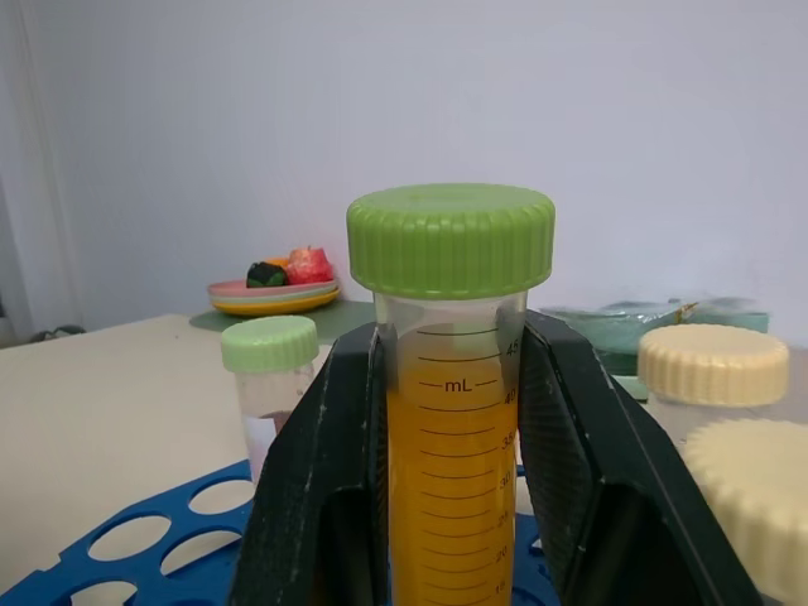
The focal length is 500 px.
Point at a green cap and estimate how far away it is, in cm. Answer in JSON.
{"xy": [442, 240], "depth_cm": 6.8}
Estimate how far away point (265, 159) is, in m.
0.838
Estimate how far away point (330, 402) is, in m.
0.071
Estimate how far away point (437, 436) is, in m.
0.086
